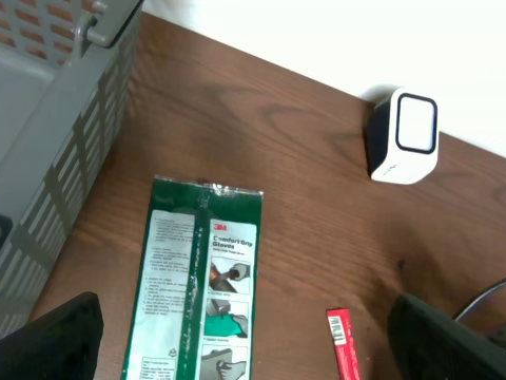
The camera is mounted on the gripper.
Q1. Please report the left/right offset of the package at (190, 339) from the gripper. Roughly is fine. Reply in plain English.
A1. The TCP must translate sideways to align with the package at (190, 339), by 0.06 m to the left.

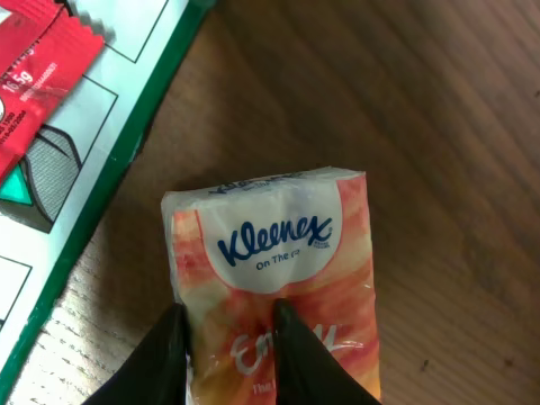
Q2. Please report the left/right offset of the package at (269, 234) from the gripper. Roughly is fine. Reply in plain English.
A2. The TCP must translate sideways to align with the package at (269, 234), by 0.01 m to the right.

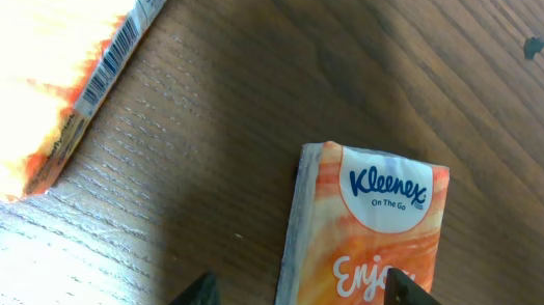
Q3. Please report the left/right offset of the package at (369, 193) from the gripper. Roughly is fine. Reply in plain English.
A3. The TCP must translate sideways to align with the package at (369, 193), by 0.02 m to the right.

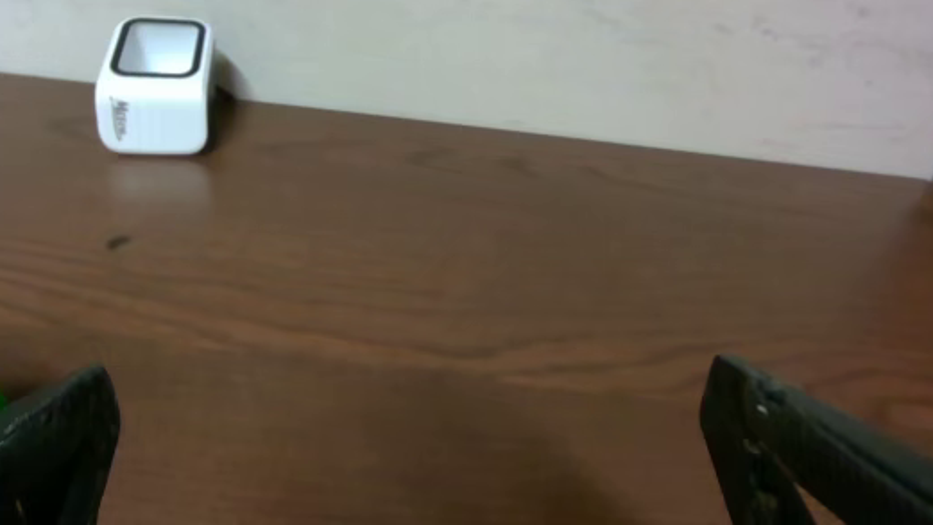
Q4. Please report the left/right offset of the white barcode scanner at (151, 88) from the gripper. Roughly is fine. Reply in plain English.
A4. The TCP must translate sideways to align with the white barcode scanner at (151, 88), by 0.20 m to the left.

